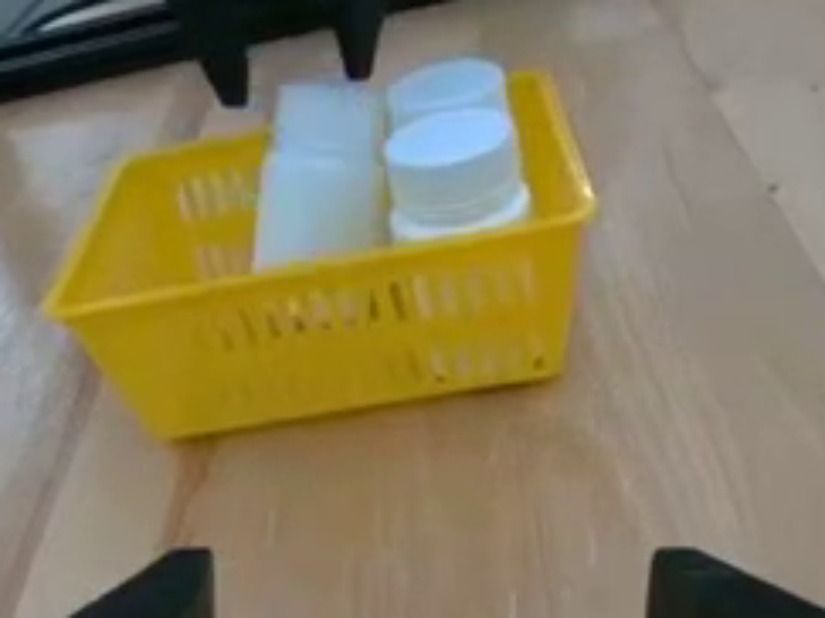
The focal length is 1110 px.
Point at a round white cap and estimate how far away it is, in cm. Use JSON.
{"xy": [456, 86], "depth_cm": 33.1}
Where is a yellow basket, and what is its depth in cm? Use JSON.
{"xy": [229, 348], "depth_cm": 31.4}
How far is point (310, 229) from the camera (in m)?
0.332
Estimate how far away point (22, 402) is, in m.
0.391
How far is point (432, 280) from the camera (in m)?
0.295
